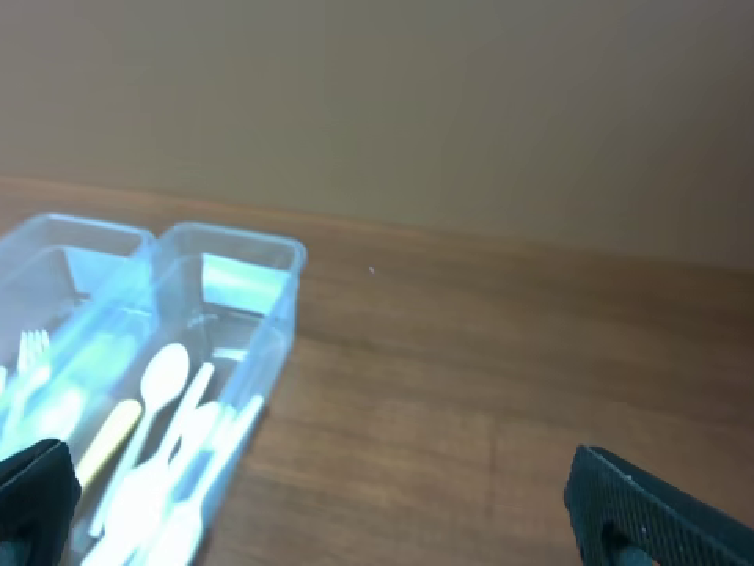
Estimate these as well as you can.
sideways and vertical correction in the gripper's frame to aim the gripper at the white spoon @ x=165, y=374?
0.137 m to the left, 0.188 m down
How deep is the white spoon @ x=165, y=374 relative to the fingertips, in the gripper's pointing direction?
about 0.297 m
